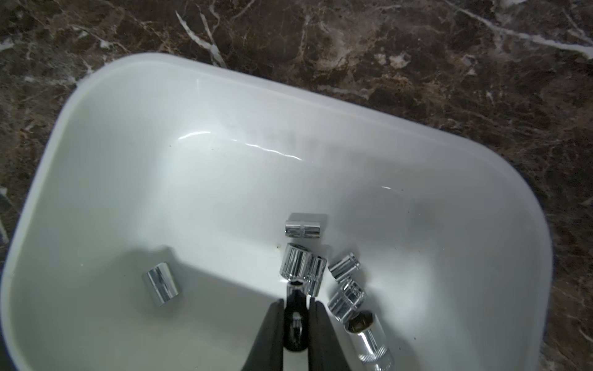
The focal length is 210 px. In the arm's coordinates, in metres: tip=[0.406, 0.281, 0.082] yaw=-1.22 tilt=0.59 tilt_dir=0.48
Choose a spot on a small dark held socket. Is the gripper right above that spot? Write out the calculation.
Small dark held socket: at (294, 289)
Going straight down, the gripper lands at: (294, 308)
Gap right in the image ≈ -0.001 m
Gap up in the image ≈ 0.007 m
Image right, in the arm's axes = (cos(yaw), sin(yaw)) = (cos(-1.22), sin(-1.22)) = (0.344, -0.939)
Image up, in the arm's axes = (-sin(yaw), cos(yaw)) = (0.939, 0.344)
Move = gap right * image right + gap up * image up = -0.001 * (0.344, -0.939) + 0.007 * (0.939, 0.344) = (0.006, 0.003) m
Goal = tip + move = (0.406, 0.281) + (0.006, 0.003) = (0.412, 0.284) m
Distance to move = sqrt(0.006^2 + 0.003^2) = 0.007 m
Lined up (within 0.02 m)? 0.007 < 0.02, so yes
